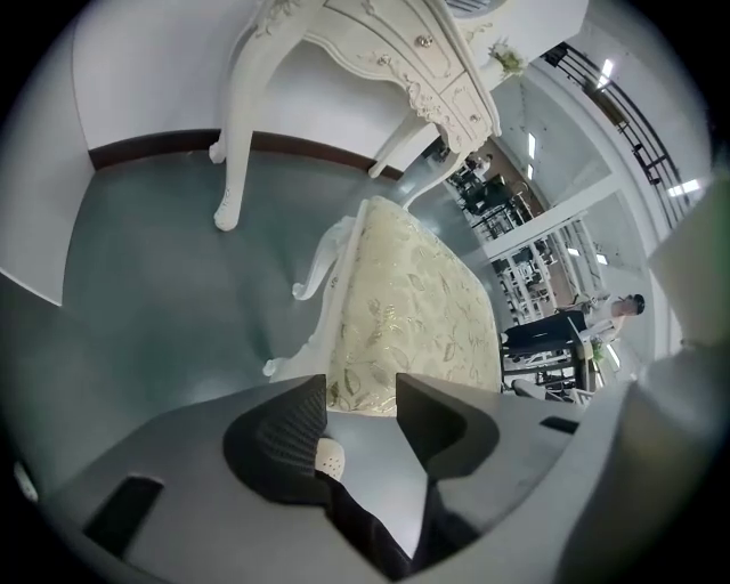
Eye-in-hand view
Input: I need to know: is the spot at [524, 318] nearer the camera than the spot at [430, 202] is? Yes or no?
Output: no
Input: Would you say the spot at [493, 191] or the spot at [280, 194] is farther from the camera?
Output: the spot at [493, 191]
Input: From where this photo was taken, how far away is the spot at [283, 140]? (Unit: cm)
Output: 63.3 cm
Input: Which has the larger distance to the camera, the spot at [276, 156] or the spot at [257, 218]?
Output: the spot at [276, 156]
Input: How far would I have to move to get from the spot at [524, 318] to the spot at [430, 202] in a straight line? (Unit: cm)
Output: 250.5 cm
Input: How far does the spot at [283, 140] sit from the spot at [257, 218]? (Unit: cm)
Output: 48.6 cm
